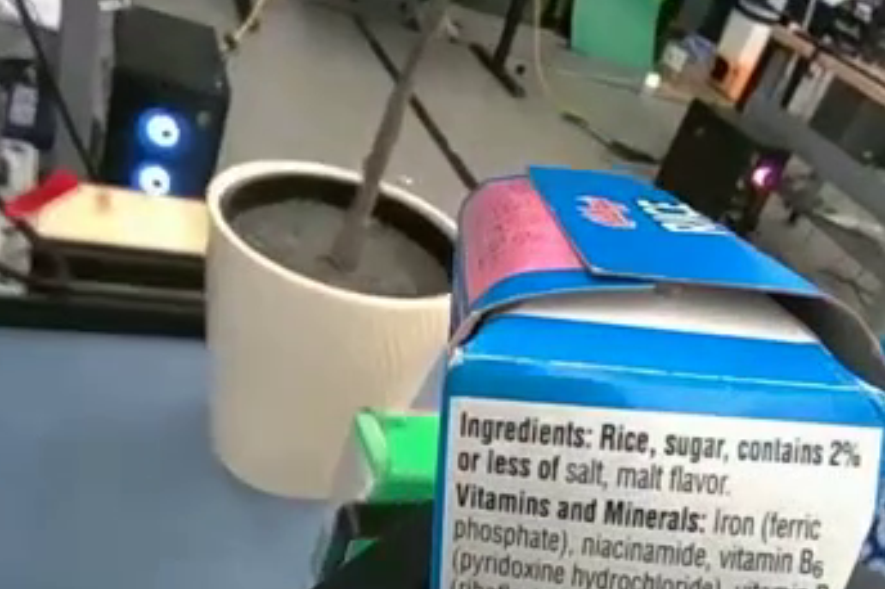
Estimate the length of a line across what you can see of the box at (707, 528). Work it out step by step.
Real size ≈ 3.8 cm
Edge pixels: (436, 515), (865, 537)
Apparent size = √((865 − 436)² + (537 − 515)²) = 430 px
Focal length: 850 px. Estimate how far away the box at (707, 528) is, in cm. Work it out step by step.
Distance from the camera = focal length × real size ÷ apparent size = 850 × 3.8 ÷ 430 = 7.5 cm
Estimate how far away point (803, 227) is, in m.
3.80
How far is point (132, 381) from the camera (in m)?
0.47
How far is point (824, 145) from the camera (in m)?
3.33
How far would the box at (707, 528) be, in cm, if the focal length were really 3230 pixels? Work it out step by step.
Distance from the camera = focal length × real size ÷ apparent size = 3230 × 3.8 ÷ 430 = 28.5 cm
